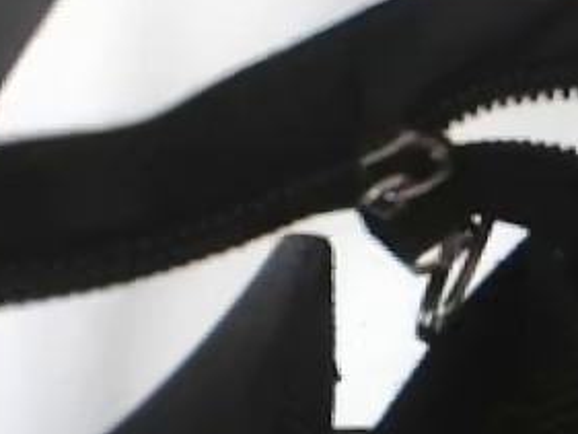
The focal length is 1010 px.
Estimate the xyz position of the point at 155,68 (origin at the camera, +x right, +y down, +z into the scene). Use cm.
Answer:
(-4.8, -5.4, 37.2)

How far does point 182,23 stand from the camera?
1.179 ft

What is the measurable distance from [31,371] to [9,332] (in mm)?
19

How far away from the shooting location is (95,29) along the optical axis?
15.20 inches

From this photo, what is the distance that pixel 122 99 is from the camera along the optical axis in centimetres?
38.6

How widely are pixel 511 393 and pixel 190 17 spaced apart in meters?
0.26

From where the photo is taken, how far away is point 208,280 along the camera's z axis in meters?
0.38

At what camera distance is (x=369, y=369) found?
0.35 metres

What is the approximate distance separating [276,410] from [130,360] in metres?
0.34

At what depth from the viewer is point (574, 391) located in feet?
0.29

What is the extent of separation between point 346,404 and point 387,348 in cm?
2.9

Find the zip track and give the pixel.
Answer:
[85, 210]

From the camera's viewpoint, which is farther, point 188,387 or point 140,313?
point 140,313

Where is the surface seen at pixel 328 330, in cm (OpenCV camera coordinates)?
(0.4, 1.2, 11.3)

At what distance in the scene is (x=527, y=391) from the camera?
111 mm

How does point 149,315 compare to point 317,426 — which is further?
point 149,315

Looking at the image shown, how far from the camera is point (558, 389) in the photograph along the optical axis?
0.10 meters

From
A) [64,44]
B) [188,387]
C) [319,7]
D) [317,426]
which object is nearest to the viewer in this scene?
[188,387]
